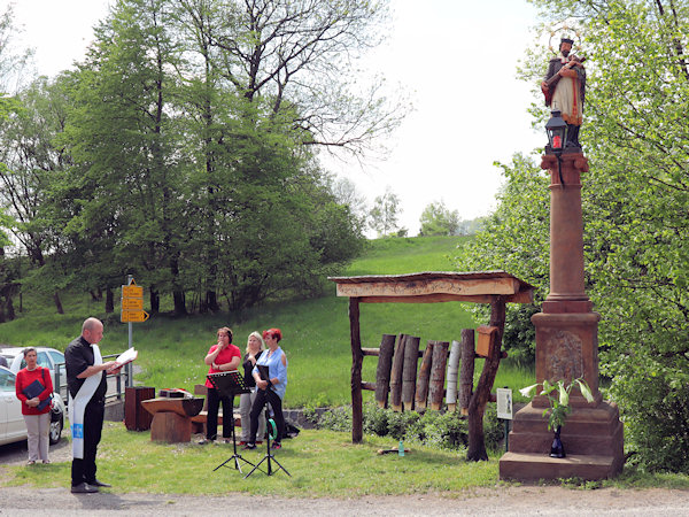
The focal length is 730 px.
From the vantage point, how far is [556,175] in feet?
33.5

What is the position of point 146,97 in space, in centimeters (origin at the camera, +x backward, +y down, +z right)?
(-3381, -752, -923)

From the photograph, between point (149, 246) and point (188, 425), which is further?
point (149, 246)

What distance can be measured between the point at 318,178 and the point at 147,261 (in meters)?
11.9

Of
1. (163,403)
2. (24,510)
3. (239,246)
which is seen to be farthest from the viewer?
(239,246)

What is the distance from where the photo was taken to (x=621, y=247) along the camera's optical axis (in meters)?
12.4

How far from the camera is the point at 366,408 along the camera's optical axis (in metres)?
16.1

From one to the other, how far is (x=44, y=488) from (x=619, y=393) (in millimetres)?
8285

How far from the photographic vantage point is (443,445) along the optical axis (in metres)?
14.5

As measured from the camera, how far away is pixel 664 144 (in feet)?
41.3

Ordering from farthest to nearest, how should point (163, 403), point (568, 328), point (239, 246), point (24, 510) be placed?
point (239, 246) > point (163, 403) > point (568, 328) > point (24, 510)

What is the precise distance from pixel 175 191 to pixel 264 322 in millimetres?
7318

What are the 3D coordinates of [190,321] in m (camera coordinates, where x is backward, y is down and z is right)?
(-33.84, 2.92, -7.21)

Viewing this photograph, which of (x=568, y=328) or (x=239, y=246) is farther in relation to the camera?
(x=239, y=246)

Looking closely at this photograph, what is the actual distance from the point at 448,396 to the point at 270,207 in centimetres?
2329

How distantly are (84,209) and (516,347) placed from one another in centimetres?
2116

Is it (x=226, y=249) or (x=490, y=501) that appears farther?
(x=226, y=249)

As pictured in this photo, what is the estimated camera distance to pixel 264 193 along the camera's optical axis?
32719mm

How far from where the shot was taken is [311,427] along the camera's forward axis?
643 inches

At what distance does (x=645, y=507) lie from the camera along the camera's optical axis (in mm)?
7383

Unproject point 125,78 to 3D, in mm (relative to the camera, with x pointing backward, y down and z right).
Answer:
(-33000, -8176, -9952)

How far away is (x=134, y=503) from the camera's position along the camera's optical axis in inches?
331

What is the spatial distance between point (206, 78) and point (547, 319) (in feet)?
87.6
